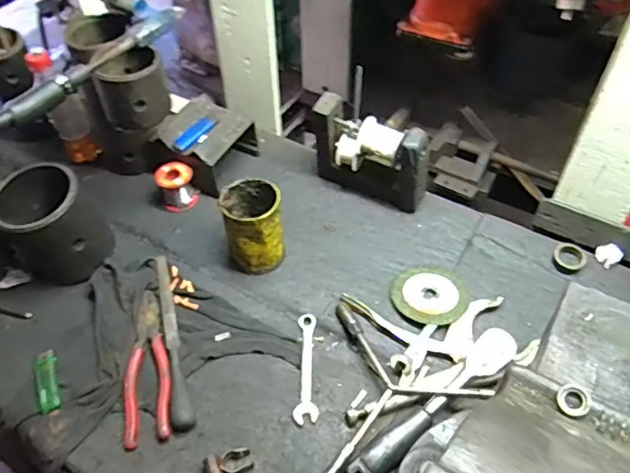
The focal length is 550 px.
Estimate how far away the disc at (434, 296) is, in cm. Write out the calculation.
Edges: (389, 296), (468, 296)
Real span ≈ 10.4 cm
Span in pixels = 468 - 389 = 79 px
Depth = focal length * real span / span in pixels = 550 * 10.4 / 79 = 72.4 cm
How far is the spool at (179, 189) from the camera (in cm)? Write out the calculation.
Edges: (168, 162), (185, 210)
Real span ≈ 7.8 cm
Span in pixels = sqrt((185 - 168)^2 + (210 - 162)^2) = 51 px
Depth = focal length * real span / span in pixels = 550 * 7.8 / 51 = 84.1 cm
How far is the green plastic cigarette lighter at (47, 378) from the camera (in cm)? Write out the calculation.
Edges: (43, 352), (50, 413)
Real span ≈ 7.4 cm
Span in pixels = sqrt((50 - 43)^2 + (413 - 352)^2) = 61 px
Depth = focal length * real span / span in pixels = 550 * 7.4 / 61 = 66.7 cm
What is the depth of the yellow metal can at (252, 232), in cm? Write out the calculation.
Edges: (248, 178), (254, 274)
Real span ≈ 12.9 cm
Span in pixels = sqrt((254 - 248)^2 + (274 - 178)^2) = 96 px
Depth = focal length * real span / span in pixels = 550 * 12.9 / 96 = 73.9 cm
